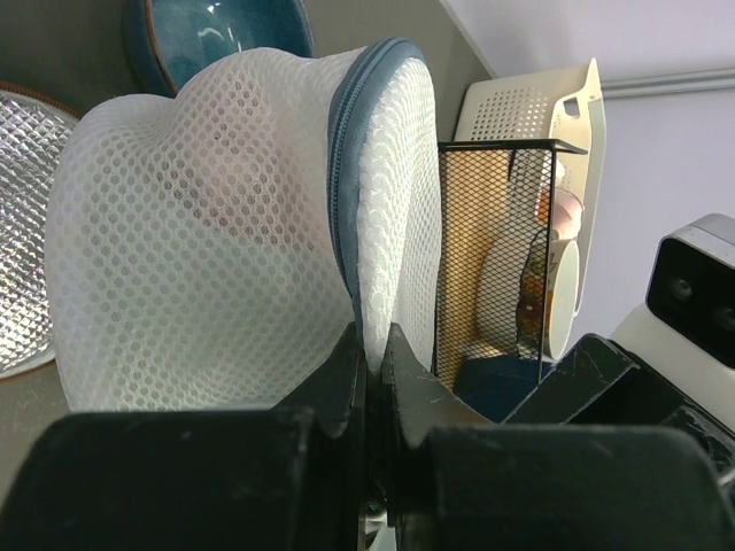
How far is point column 605, row 26 beyond point column 509, row 253 as seen from the camera, in inches? Number only.
Answer:
12.3
Need depth of point column 688, row 70 from the camera. Measure in inches. Number only.
Answer:
31.3
Is point column 206, row 284 located more distant from the camera compared to point column 374, row 285?
Answer:
yes
Depth of point column 36, row 152 from the viewer, in inches? Number only.
Answer:
9.8
